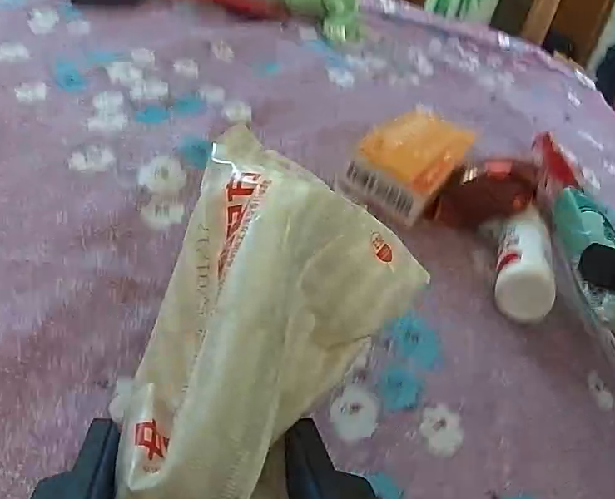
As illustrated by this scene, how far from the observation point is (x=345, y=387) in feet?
0.566

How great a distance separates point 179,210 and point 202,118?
0.087m

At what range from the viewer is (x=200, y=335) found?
103 mm

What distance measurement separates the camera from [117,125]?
250mm

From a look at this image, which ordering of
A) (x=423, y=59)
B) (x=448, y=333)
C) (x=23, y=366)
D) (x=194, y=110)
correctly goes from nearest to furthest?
(x=23, y=366) < (x=448, y=333) < (x=194, y=110) < (x=423, y=59)

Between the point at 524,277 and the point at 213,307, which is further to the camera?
the point at 524,277

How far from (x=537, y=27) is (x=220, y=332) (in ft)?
3.293

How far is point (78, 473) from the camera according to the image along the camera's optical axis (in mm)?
83

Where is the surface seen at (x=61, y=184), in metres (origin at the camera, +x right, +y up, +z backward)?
(-0.105, 0.031, -0.203)

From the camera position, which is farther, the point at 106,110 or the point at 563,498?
the point at 106,110

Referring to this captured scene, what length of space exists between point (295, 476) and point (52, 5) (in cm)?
42.9

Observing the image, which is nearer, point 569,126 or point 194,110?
point 194,110

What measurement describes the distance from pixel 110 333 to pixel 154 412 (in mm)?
69

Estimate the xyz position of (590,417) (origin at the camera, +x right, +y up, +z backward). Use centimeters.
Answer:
(13.7, -7.2, -20.4)

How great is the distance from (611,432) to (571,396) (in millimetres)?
30

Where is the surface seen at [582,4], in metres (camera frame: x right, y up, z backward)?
(2.681, 2.290, -3.882)

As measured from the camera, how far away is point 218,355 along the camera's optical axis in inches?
3.77

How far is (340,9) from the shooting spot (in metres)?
0.473

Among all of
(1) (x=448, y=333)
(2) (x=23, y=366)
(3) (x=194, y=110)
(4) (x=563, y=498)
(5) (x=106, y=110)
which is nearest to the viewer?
(2) (x=23, y=366)

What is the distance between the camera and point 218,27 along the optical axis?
0.405 meters

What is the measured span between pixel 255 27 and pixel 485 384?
362 mm

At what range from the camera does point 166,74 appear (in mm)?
311

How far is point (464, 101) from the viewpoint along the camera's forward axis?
17.80 inches
